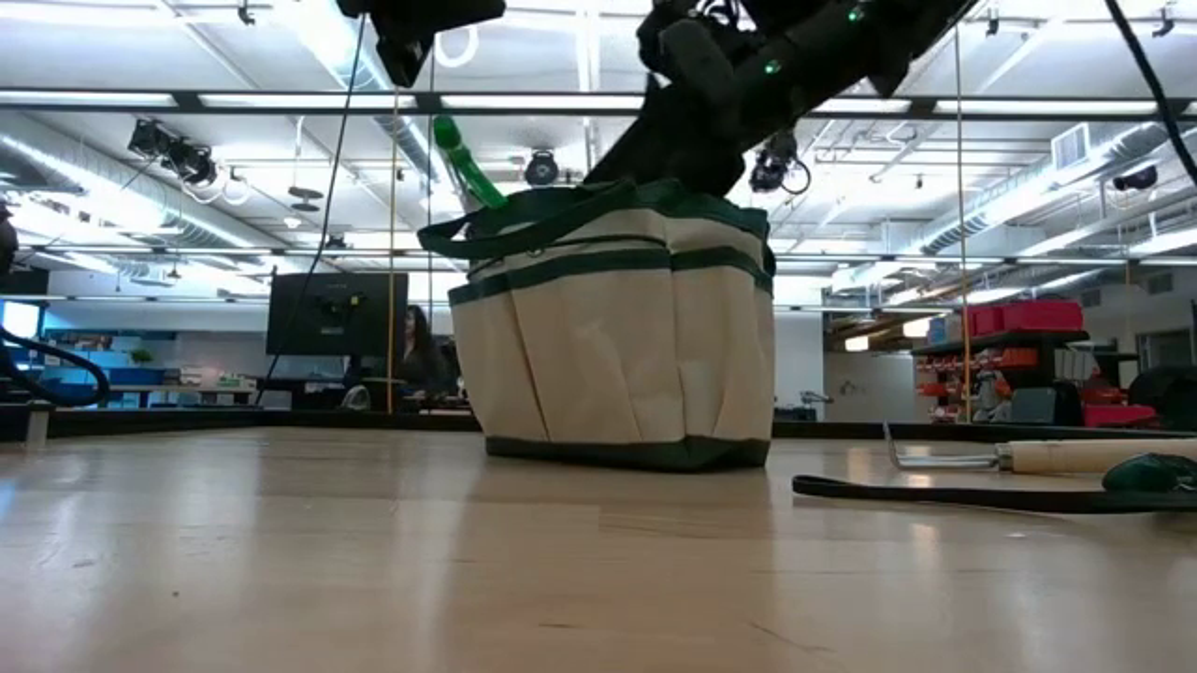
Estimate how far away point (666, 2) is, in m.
0.370
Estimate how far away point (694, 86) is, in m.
0.314
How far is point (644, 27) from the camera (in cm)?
39.0
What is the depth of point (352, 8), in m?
0.401
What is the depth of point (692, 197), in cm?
44.2
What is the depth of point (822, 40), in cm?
37.1
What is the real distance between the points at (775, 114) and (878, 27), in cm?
7.7
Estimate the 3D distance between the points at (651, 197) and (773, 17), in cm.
14.0
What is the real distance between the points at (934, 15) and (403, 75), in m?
0.360
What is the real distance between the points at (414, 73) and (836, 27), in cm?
30.4
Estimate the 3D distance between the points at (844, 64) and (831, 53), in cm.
1.2
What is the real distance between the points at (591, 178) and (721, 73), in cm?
10.5
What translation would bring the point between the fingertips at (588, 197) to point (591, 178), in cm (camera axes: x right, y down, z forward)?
0.3, -0.5, -2.8
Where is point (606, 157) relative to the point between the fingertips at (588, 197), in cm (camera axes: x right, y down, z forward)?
1.2, -1.7, -3.3
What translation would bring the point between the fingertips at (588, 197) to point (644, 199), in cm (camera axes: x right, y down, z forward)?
3.9, -0.3, 2.0
